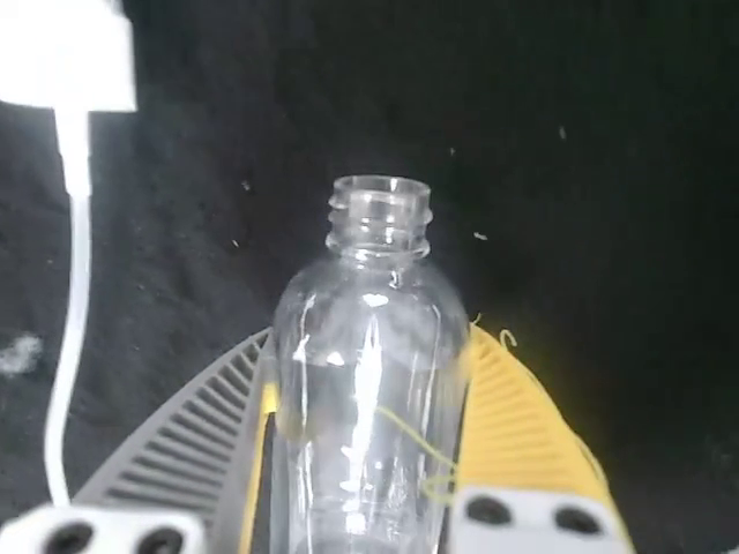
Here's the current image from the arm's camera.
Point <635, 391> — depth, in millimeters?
~143mm
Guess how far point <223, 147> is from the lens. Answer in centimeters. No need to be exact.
~13cm
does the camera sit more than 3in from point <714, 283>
yep
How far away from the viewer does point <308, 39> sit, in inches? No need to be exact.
~5in
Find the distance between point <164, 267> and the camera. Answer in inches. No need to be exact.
~5in
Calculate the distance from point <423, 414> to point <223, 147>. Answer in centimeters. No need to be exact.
~8cm
